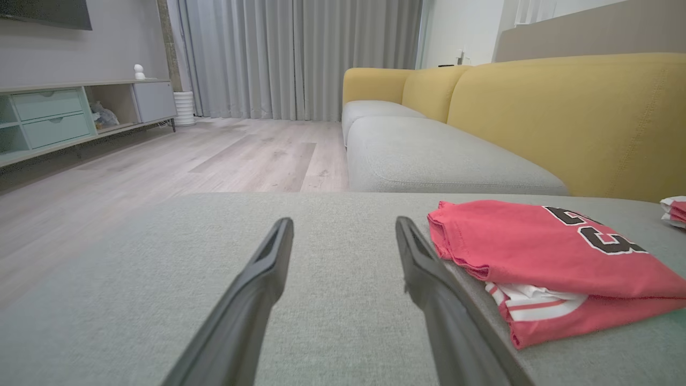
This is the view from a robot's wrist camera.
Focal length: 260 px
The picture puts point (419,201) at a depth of 0.44m.
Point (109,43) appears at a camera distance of 2.09m.
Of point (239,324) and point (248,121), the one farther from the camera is point (248,121).
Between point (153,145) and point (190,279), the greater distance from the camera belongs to point (153,145).
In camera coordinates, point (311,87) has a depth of 3.41m.
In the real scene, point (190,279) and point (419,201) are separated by 0.34m, point to point.
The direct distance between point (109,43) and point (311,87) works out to 2.05m.
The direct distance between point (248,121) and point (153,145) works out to 1.33m.
